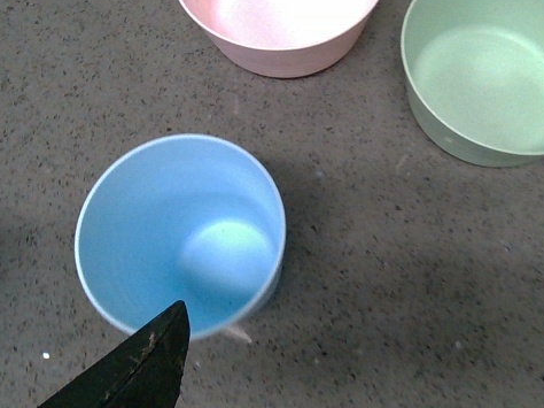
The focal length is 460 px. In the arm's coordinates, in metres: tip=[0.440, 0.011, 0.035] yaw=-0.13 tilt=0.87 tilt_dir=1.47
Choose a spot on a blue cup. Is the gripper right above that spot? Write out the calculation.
Blue cup: pixel (181, 222)
Spot straight below the gripper: (352, 349)
Error right in the image ≈ -0.084 m
Error up in the image ≈ 0.058 m
Image right, in the arm's axes = (cos(yaw), sin(yaw)) = (cos(-0.13), sin(-0.13)) = (0.992, -0.130)
Image up, in the arm's axes = (-sin(yaw), cos(yaw)) = (0.130, 0.992)
Move = error right · image right + error up · image up = -0.084 · (0.992, -0.130) + 0.058 · (0.130, 0.992) = (-0.076, 0.068) m
Target = tip + move = (0.440, 0.011) + (-0.076, 0.068) = (0.364, 0.079) m
Length of the move = √((-0.076)² + 0.068²) = 0.102 m
Lined up (within 0.02 m)? 0.102 ≥ 0.02, so no
